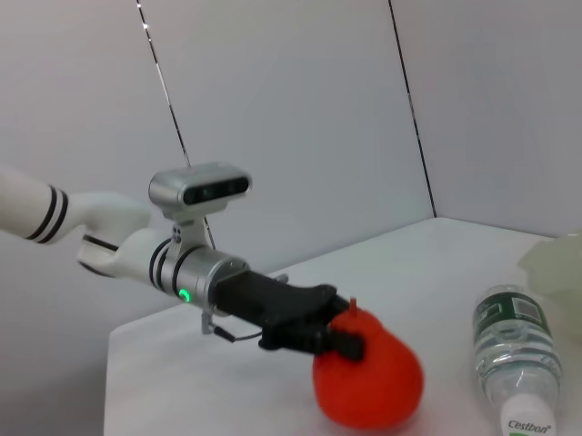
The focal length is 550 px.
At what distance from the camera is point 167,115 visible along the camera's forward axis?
85.4cm

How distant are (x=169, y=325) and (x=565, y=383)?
21.03 inches

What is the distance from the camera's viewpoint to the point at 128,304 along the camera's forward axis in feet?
2.871

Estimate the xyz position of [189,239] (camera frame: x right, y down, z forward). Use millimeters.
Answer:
(-102, 19, 524)

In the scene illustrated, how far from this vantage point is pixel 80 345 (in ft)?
2.826

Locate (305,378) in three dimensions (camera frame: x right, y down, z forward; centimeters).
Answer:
(0.8, 15.4, 53.4)

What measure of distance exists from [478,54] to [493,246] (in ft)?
0.877

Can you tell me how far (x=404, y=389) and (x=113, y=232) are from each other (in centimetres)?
34.9

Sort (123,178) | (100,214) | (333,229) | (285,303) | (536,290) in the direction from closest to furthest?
(285,303) < (536,290) < (100,214) < (123,178) < (333,229)

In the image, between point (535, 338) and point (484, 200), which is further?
point (484, 200)

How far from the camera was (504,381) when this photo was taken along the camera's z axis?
1.280 feet

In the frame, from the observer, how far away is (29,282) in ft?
2.718

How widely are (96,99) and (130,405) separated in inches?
18.18

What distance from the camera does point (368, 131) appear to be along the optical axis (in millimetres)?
952

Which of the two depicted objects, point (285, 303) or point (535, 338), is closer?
point (535, 338)

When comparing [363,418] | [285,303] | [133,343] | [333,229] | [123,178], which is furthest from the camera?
[333,229]

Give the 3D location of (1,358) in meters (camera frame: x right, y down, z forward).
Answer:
(-0.441, 0.208, 0.829)

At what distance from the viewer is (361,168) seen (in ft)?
3.143

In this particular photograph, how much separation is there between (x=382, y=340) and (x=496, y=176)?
493mm

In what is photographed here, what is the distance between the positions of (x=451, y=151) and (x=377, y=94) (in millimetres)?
160

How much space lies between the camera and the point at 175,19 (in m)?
0.838

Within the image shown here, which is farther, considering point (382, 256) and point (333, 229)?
point (333, 229)

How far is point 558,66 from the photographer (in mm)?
650
